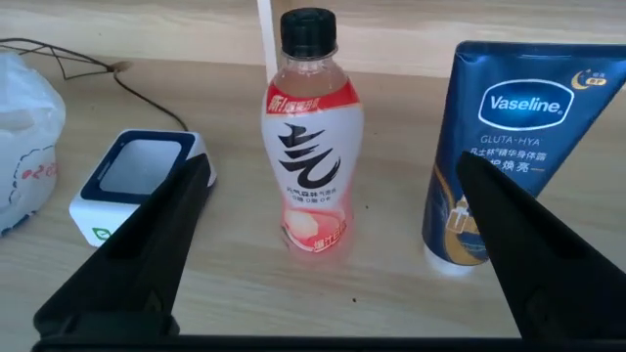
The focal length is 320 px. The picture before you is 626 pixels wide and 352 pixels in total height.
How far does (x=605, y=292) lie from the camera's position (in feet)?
0.220

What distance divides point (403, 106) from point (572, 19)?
230 millimetres

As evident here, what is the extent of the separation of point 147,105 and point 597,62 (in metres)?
0.517

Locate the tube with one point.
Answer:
(509,127)

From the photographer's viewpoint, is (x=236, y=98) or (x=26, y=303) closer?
(x=26, y=303)

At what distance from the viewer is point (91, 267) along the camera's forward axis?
0.070 meters

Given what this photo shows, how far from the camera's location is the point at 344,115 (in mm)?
160

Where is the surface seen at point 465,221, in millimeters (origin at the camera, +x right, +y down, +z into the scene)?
(100, 30, 212)

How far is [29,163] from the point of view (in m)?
0.322

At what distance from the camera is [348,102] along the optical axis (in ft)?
0.527

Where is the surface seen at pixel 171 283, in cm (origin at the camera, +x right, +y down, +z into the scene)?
(-3.8, 2.9, 8.5)

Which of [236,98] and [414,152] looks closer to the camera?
[414,152]

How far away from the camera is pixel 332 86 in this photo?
156mm

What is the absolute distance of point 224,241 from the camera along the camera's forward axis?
0.306 meters

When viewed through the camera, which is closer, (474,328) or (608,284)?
(608,284)

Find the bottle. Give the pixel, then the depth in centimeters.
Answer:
(312, 147), 16.4 centimeters

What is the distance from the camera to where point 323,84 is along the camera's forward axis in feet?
0.507

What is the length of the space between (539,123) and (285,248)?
0.217 meters
